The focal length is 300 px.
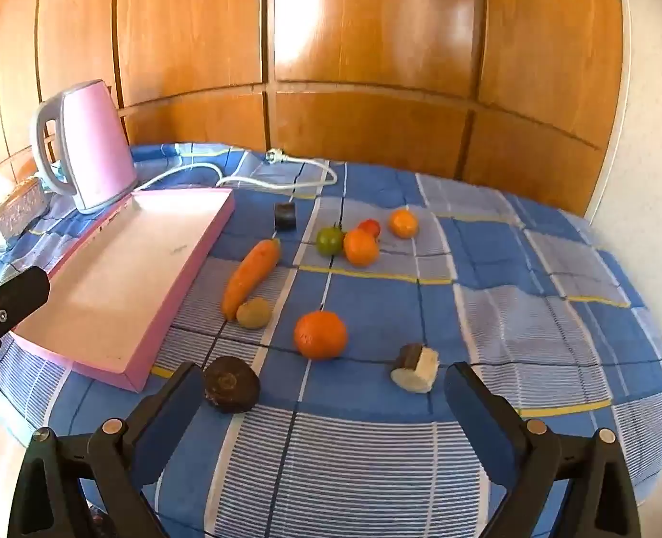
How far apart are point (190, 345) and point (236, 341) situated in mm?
41

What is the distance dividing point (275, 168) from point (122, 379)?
416 millimetres

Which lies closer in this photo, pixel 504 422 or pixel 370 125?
pixel 504 422

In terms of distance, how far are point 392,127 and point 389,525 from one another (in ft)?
1.882

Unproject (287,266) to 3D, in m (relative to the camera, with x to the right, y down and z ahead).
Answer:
(-0.046, -0.003, 0.312)

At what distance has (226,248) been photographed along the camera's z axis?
0.332m

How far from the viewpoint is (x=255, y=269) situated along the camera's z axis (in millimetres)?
275

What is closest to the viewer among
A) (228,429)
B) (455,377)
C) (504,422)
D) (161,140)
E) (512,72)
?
(504,422)

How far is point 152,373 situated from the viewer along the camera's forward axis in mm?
193

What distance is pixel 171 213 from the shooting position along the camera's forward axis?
0.385 meters

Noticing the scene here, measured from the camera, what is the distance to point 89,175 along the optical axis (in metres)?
0.366

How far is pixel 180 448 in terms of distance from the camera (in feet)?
0.499

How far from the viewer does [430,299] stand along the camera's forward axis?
28.0cm

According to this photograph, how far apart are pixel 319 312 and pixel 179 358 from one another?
122mm

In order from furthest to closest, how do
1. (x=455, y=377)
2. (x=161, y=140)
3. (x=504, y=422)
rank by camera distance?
(x=161, y=140), (x=455, y=377), (x=504, y=422)

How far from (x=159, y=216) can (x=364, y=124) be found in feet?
1.290

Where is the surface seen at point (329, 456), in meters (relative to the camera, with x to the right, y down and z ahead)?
(-0.001, 0.119, 0.160)

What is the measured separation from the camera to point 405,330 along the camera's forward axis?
24.9 centimetres

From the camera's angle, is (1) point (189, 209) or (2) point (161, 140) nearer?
(1) point (189, 209)

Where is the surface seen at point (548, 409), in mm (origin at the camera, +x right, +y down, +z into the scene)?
(184, 116, 176)

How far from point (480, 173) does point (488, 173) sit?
0.061 feet

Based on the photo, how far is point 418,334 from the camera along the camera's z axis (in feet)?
0.802
